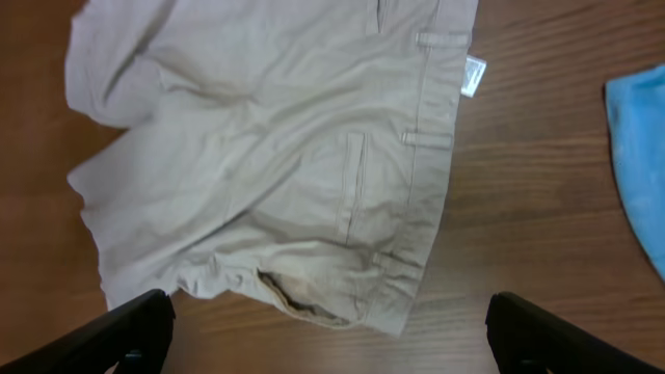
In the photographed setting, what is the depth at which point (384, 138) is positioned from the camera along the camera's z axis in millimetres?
382

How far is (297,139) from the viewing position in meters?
0.412

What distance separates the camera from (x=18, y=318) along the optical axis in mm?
594

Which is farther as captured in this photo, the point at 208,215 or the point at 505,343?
the point at 208,215

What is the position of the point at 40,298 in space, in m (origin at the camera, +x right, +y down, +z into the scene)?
(-0.496, 0.194, 0.572)

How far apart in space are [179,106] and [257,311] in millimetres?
296

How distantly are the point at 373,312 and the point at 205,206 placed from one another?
25.9cm

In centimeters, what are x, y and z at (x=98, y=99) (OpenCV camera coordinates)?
(-34.1, -12.8, 49.3)

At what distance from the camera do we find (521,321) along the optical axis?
0.079 meters

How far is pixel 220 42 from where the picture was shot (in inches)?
16.86

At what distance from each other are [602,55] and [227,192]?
43.6 centimetres

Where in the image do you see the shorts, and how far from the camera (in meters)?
[291, 156], 0.416 meters

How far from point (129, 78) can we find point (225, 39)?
6.41 inches

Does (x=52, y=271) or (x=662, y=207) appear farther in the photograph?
(x=52, y=271)

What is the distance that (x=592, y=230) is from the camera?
332 millimetres

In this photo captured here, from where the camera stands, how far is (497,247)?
359 mm

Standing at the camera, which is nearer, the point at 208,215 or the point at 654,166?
the point at 654,166

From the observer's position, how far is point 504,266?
35.9 cm
